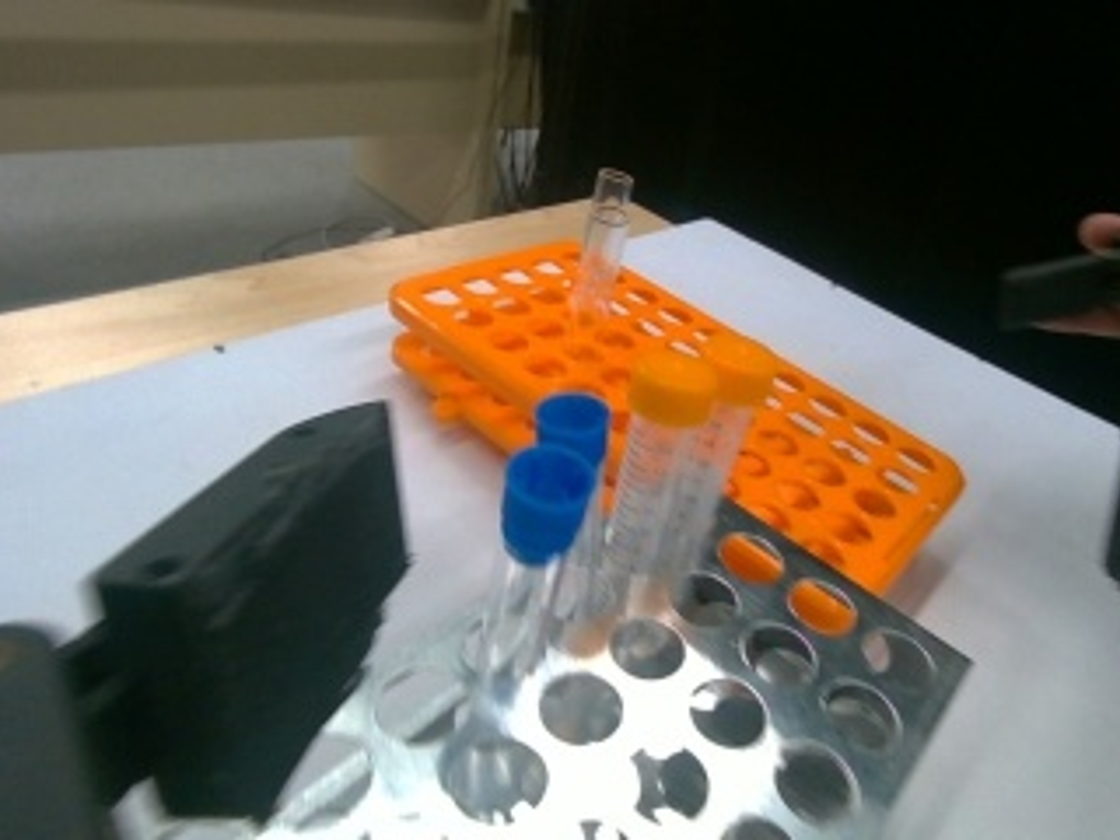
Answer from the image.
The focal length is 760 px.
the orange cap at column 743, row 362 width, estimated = 1.6 cm
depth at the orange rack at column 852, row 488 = 29.5 cm
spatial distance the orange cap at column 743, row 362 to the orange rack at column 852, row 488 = 12.2 cm
